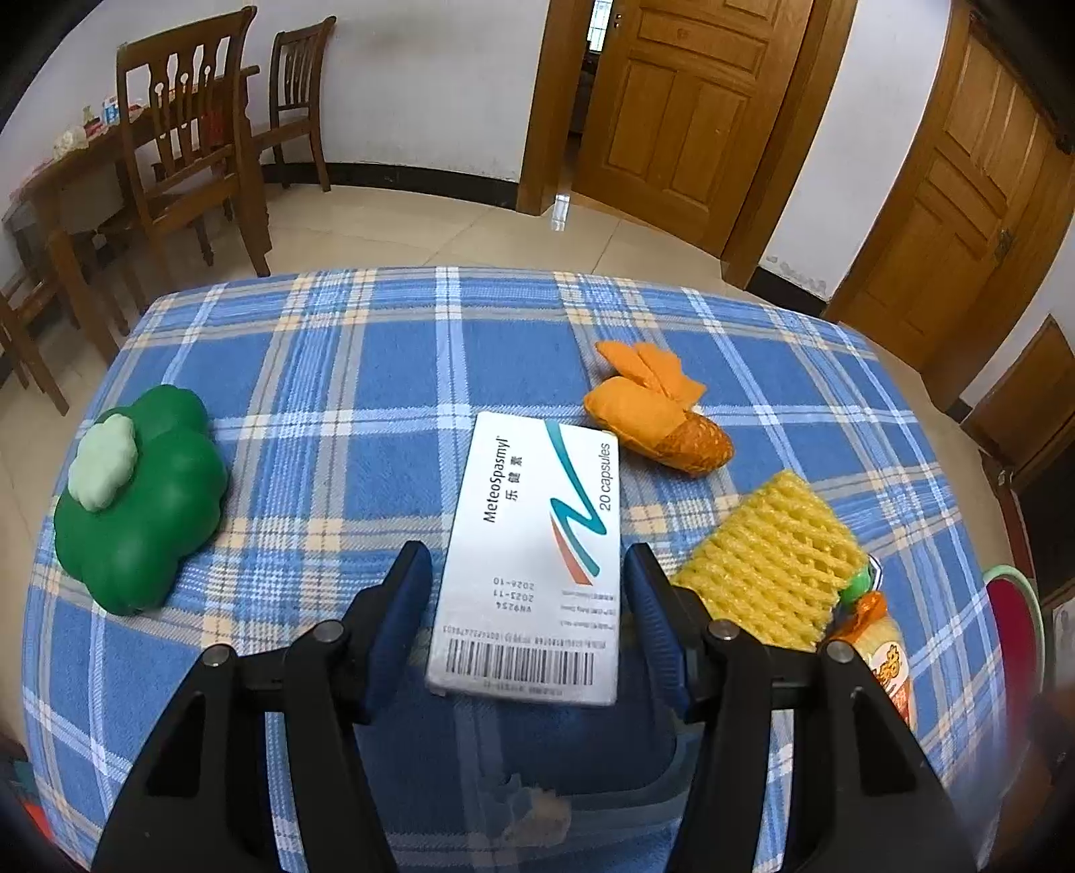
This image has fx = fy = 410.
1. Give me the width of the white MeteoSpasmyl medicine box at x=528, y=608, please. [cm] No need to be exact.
5
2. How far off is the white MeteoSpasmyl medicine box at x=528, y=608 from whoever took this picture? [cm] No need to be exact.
10
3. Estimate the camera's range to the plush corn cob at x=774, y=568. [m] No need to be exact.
0.12
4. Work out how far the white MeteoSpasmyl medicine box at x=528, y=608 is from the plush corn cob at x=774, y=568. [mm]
82
